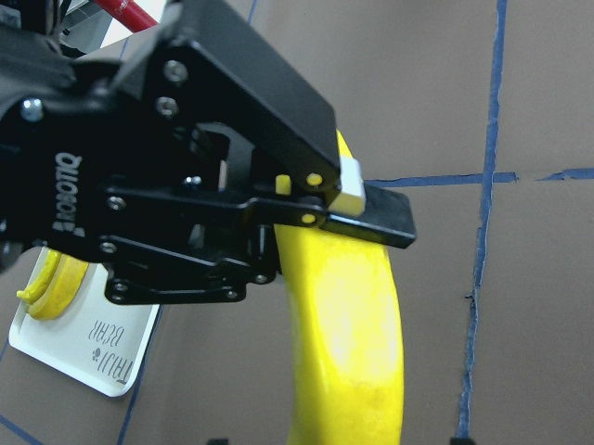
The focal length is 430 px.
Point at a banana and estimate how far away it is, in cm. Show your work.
Position in the image: (62, 289)
Endpoints: (50, 283), (72, 298)
Size in pixels = √((72 − 50)² + (298 − 283)²) = 27 px
Real size ≈ 4.1 cm
Distance from the camera = focal length × real size / size in pixels = 430 × 4.1 / 27 = 65.3 cm
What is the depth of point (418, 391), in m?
0.360
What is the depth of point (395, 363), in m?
0.160
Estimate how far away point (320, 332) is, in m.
0.159
